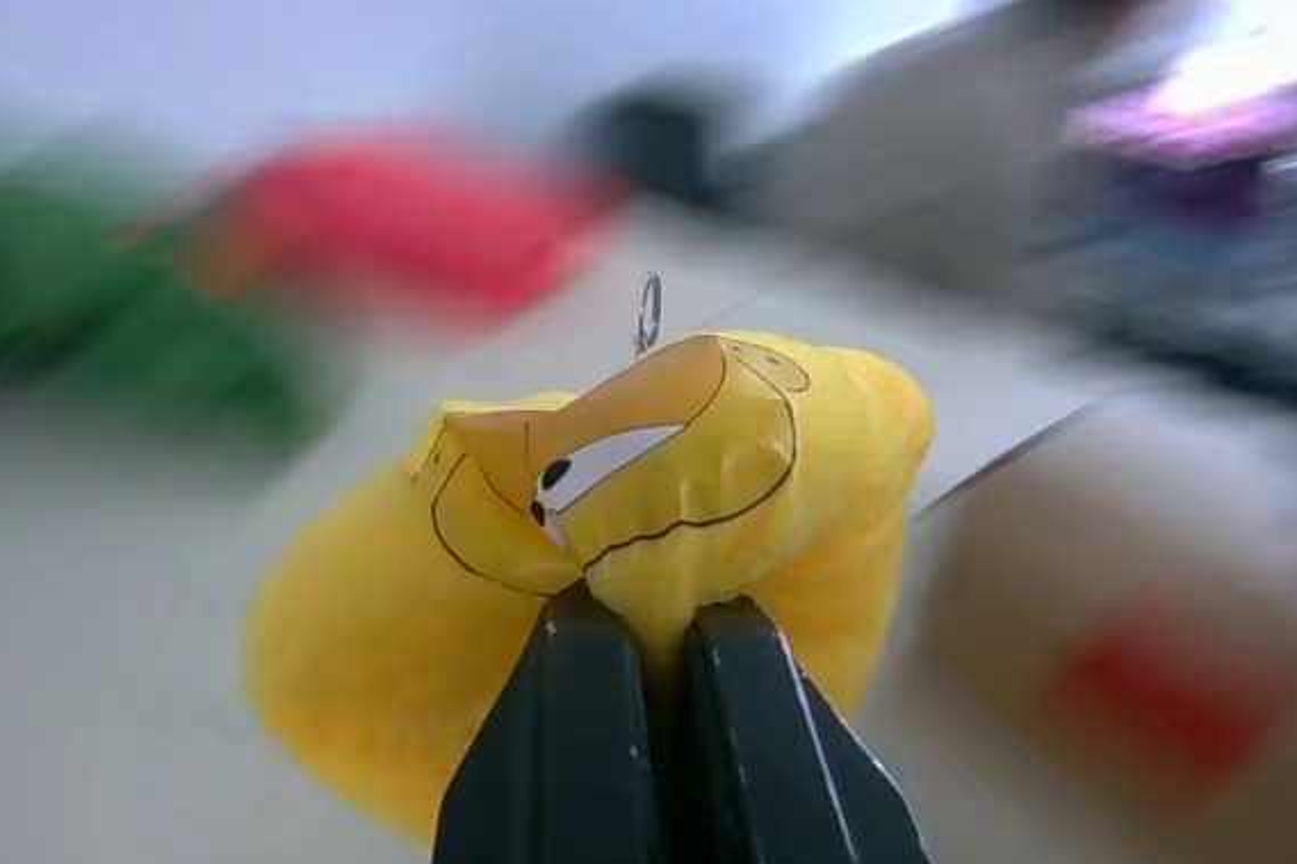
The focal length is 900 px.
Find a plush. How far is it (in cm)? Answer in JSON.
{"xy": [744, 463], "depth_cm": 8.3}
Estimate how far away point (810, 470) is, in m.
0.09
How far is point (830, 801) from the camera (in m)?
0.06
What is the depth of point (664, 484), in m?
0.08
